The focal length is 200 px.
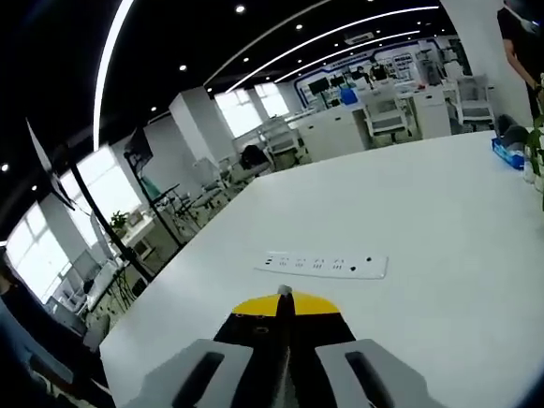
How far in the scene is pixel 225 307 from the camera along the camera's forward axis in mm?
381

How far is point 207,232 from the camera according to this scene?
795 mm

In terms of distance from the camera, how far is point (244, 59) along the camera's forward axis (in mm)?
3928

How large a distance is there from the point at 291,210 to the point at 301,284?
30.4 cm

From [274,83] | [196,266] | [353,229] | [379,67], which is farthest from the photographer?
[274,83]

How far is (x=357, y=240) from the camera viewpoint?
376 millimetres

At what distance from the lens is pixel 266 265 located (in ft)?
1.47

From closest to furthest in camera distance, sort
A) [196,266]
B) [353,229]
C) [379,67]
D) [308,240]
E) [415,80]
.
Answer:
[353,229] → [308,240] → [196,266] → [415,80] → [379,67]

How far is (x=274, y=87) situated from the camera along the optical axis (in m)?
5.86

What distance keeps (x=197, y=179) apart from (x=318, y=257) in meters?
3.60

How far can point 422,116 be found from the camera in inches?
64.61

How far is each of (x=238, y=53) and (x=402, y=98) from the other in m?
3.35

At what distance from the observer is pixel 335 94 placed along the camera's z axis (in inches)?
192.13

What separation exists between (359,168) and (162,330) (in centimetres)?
79.2

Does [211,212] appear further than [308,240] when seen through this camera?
Yes

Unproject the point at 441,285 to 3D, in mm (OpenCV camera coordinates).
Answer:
(248, 121, 193)

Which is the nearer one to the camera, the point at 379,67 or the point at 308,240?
the point at 308,240

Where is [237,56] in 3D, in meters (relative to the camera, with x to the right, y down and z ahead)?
(-0.794, -3.215, 3.417)

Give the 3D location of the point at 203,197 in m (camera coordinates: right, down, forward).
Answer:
(-1.112, -0.100, 3.106)

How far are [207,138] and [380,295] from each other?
4.41 meters

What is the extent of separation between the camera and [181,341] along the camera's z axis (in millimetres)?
329

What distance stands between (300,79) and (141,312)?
7142 millimetres

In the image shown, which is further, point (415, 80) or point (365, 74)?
point (365, 74)
